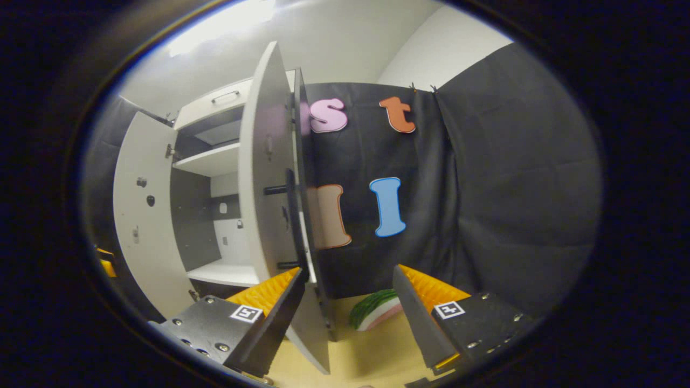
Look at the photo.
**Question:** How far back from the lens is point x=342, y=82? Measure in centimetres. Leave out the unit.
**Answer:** 81.0

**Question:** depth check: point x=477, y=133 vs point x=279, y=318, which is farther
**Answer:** point x=477, y=133

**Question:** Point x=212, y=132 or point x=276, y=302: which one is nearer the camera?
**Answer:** point x=276, y=302

